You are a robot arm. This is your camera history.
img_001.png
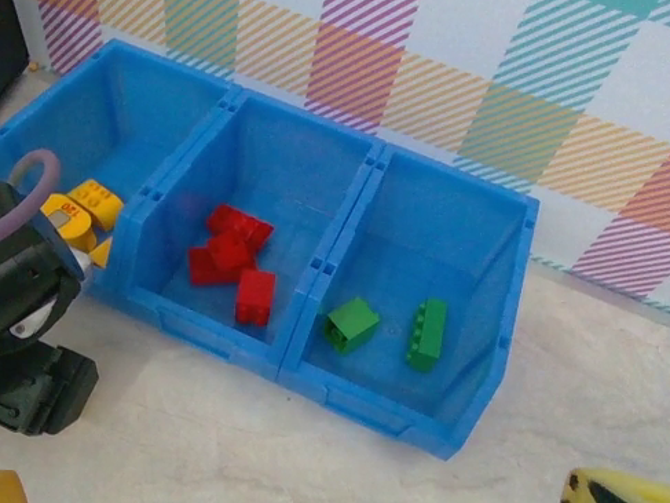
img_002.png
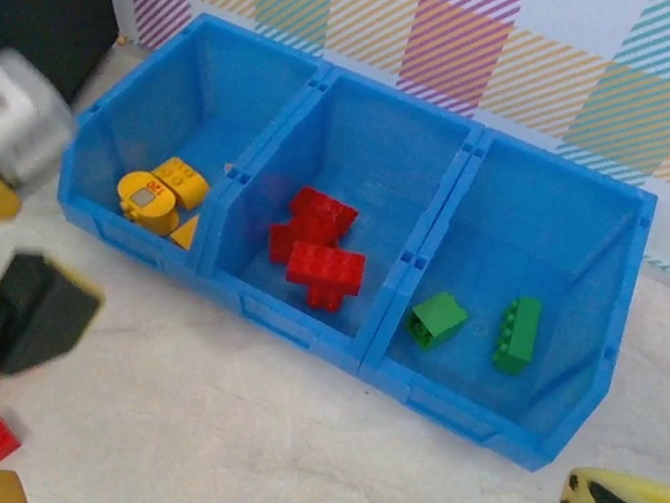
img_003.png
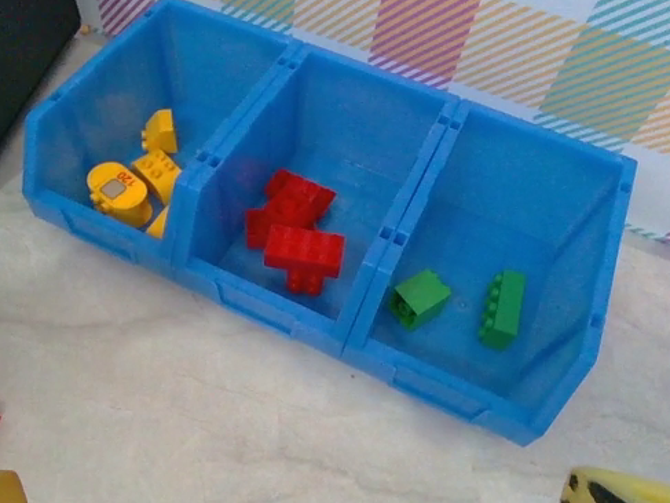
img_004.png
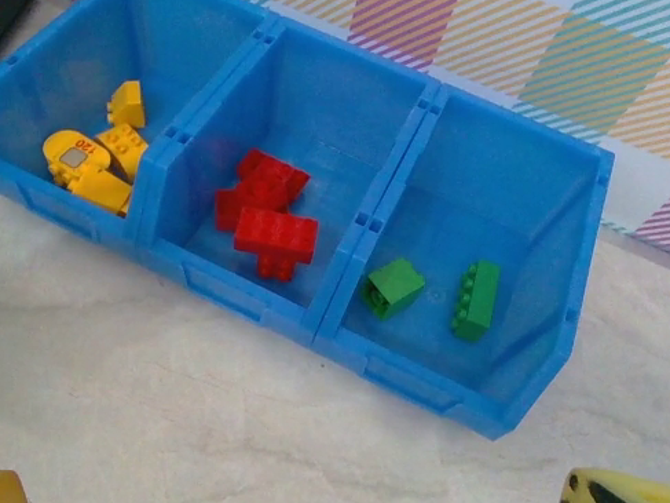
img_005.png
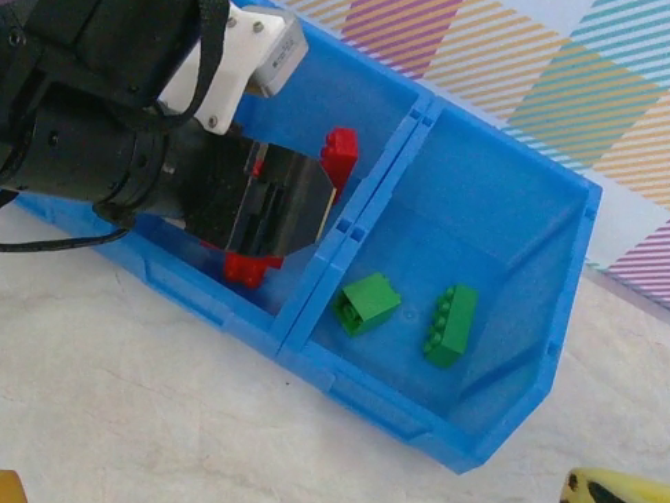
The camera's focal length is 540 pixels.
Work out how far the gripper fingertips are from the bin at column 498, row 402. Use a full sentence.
Distance from the claw tips to the bin at column 498, row 402 is estimated at 29.5 centimeters.
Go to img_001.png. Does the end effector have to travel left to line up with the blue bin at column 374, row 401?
No
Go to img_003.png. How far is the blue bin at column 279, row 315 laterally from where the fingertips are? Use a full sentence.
Laterally, the blue bin at column 279, row 315 lies away from the gripper tips by 0.8 centimeters to the left.
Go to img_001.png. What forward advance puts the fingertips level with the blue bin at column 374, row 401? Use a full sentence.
For the fingertips to be even with the blue bin at column 374, row 401, the arm must advance 27.4 centimeters.
